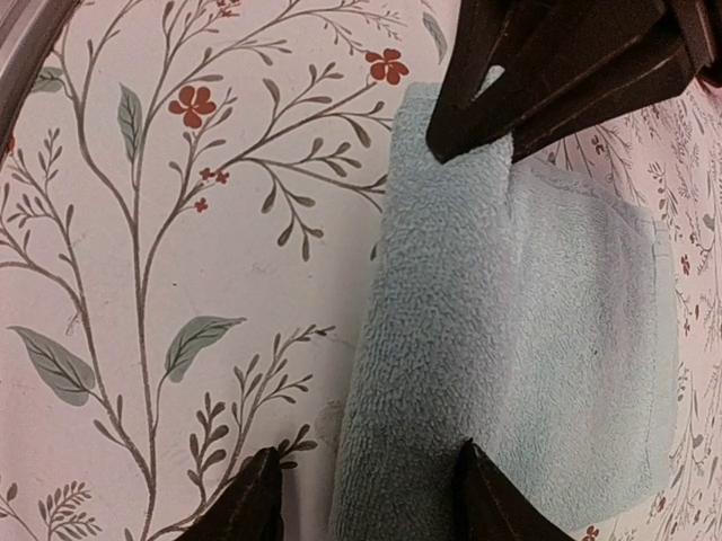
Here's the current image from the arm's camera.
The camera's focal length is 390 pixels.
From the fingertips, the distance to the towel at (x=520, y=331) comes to 2.9 inches.
